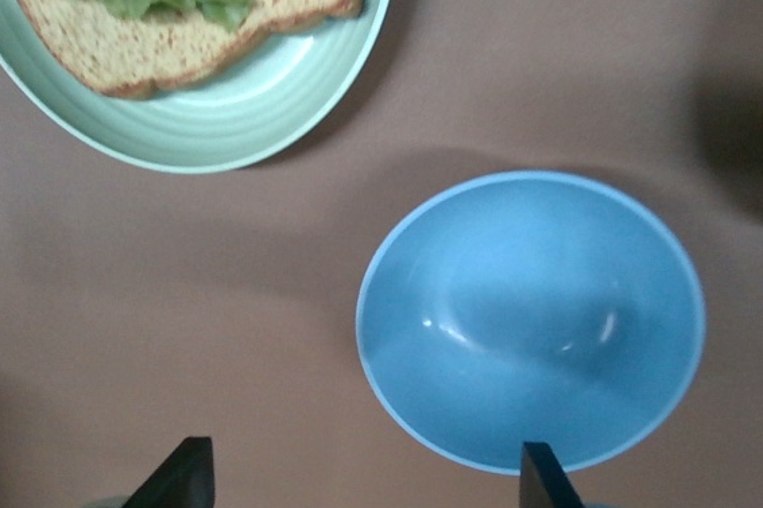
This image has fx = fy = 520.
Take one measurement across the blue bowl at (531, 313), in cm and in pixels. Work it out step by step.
Physical size ≈ 13.3 cm
Opposite edges: (357, 331), (705, 313)
Apparent size = √((705 - 357)² + (331 - 313)²) = 348 px
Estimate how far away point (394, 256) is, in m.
0.214
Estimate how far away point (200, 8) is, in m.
0.210
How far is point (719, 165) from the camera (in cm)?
22.5
